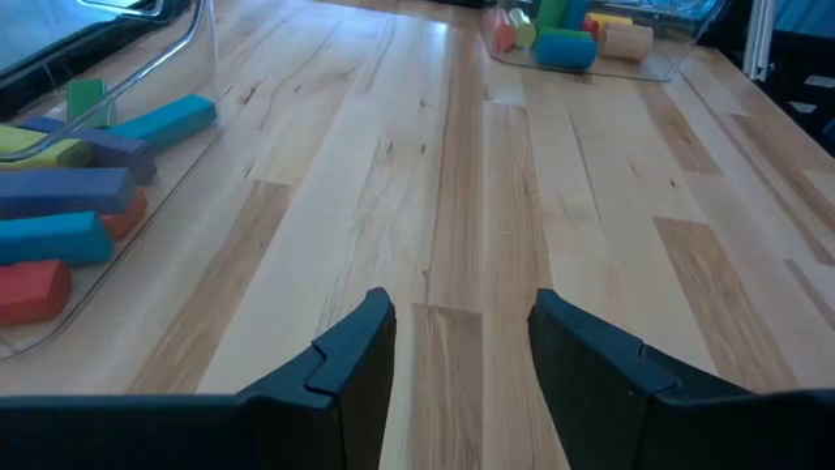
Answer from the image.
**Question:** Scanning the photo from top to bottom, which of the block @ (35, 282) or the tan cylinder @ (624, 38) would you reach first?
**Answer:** the tan cylinder

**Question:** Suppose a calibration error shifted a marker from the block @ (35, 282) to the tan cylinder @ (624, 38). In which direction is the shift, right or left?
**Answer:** right

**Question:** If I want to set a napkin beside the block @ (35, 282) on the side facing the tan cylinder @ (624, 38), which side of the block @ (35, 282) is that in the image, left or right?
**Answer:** right

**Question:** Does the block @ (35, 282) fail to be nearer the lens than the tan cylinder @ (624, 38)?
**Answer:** no

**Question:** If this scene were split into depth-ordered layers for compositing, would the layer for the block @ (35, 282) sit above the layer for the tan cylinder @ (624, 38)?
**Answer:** yes

